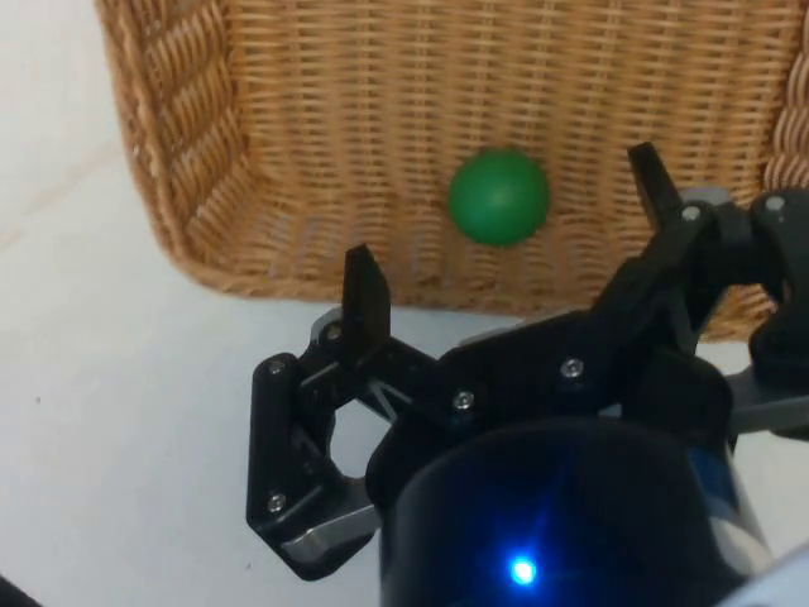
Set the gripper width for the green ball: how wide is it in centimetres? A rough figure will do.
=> Edge to edge, the green ball spans 4cm.
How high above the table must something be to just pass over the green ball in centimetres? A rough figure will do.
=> Measured up from the table, the highest point of the green ball is at 5cm.
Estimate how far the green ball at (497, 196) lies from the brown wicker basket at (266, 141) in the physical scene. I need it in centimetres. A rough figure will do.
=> Between the brown wicker basket at (266, 141) and the green ball at (497, 196), the distance is 11cm.
